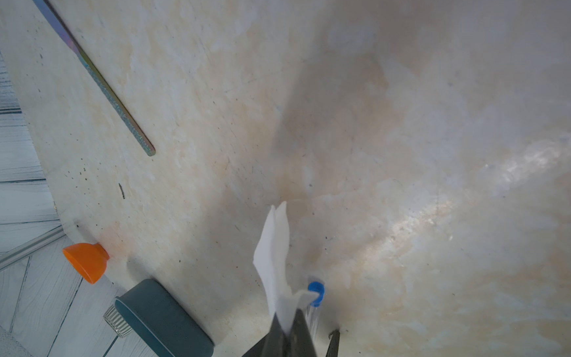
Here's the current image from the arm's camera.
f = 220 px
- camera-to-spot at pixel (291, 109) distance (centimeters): 15.2
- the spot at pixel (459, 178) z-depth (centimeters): 11.9
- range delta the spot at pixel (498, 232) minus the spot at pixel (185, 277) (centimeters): -26.8
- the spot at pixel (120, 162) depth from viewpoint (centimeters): 31.5
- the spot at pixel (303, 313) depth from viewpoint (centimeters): 8.7
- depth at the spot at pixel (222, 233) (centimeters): 26.4
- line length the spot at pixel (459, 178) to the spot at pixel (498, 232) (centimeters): 3.7
